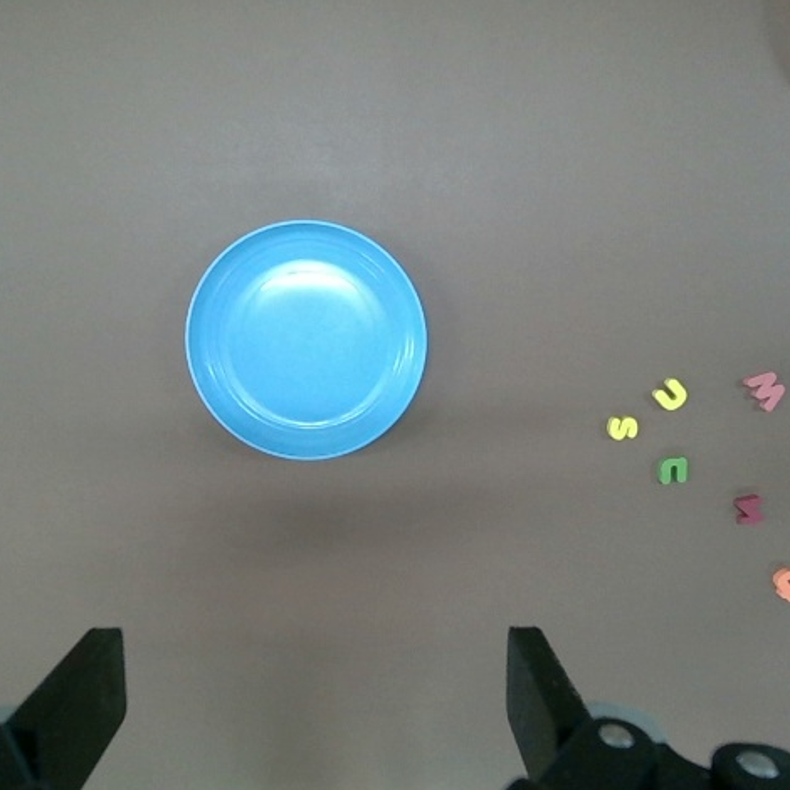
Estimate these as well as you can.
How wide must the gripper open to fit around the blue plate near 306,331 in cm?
19.7
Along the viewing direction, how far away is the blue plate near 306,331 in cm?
55.4
